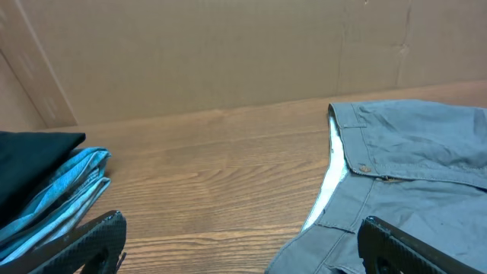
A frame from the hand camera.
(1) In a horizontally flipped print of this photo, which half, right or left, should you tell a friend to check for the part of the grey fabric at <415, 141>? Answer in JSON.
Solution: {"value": "left"}
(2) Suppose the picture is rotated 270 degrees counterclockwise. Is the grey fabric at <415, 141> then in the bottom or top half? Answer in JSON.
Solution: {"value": "bottom"}
